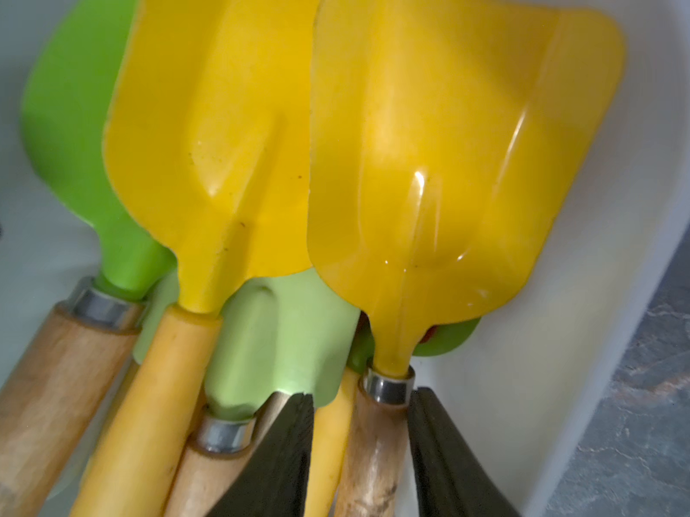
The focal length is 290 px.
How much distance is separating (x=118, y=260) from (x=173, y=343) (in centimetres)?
2.9

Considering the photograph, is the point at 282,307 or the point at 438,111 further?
the point at 282,307

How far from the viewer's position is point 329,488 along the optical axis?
0.10 m

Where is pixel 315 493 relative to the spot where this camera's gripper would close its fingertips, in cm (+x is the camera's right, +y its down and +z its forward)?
(-1.6, 2.7, 0.7)

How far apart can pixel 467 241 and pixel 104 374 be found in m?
0.11

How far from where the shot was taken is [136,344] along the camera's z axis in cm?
10.0

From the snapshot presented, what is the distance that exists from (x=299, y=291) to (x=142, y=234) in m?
0.05

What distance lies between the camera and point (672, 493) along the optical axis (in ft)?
0.45

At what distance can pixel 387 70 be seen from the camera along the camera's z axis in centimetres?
7.6

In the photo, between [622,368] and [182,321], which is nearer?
[182,321]

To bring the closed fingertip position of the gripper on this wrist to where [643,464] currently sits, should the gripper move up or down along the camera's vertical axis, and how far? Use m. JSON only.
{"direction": "down", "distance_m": 0.047}

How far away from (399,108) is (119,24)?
0.256 feet

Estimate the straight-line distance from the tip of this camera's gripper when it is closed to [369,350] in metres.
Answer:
0.02

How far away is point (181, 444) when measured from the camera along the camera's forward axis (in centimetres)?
9.7

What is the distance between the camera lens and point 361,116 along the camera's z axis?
0.08m

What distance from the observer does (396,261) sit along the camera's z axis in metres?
0.09

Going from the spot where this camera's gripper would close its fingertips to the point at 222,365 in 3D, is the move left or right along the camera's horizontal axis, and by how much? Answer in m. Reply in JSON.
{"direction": "left", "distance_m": 0.049}

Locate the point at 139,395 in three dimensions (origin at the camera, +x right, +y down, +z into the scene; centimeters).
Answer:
(-6.1, 3.8, 9.1)

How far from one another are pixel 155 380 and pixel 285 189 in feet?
0.22

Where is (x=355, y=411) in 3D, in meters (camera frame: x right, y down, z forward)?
(0.004, 0.049, 0.101)

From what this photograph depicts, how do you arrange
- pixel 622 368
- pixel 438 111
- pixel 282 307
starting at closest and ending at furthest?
pixel 438 111 < pixel 282 307 < pixel 622 368

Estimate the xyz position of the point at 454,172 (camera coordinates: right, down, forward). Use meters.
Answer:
(0.032, -0.023, 0.082)

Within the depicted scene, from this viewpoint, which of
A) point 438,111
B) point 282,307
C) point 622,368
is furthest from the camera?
point 622,368

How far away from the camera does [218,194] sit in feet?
0.31

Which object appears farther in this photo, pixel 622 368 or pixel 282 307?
pixel 622 368

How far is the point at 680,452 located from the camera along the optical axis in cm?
13.5

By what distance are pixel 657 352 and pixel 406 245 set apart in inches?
5.61
